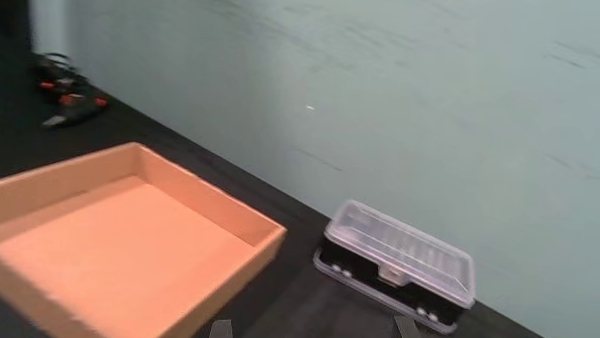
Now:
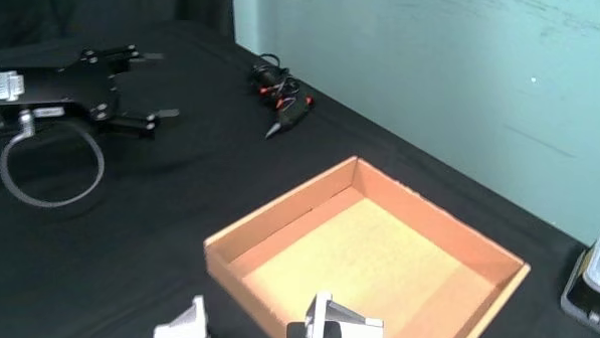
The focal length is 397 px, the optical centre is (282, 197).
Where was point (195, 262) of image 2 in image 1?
out of view
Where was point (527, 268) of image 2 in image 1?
[283, 229]
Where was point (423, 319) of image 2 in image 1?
[191, 280]
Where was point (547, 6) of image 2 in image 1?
[312, 48]
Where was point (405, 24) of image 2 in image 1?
[207, 55]
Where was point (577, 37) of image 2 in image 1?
[334, 74]
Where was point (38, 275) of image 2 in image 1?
out of view
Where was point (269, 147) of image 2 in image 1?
[48, 137]
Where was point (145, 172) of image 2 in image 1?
out of view
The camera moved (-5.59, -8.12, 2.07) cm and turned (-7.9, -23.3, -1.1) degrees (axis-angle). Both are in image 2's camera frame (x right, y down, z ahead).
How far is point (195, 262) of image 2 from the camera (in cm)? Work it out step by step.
Match in image 1: out of view, so can't triangulate
Depth by eye ≈ 36.7 cm
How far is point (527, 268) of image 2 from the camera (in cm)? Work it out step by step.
Match in image 1: (283, 229)
Lens distortion: small
Without the rotation = (283, 229) rotated by (7.9, 23.3, 1.1) degrees = (454, 175)
Disparity in y = 175 − 268 = -93 px
Pixels from centre = 175 − 197 = -22 px
Depth = (focal length × move down − pixels from centre × move ahead) / disparity = (397 × (-8.12) − (-22) × 2.07) / (-93) = (-3223.64 − (-45.54)) / (-93) = -3178.1 / (-93) = 34.2 cm
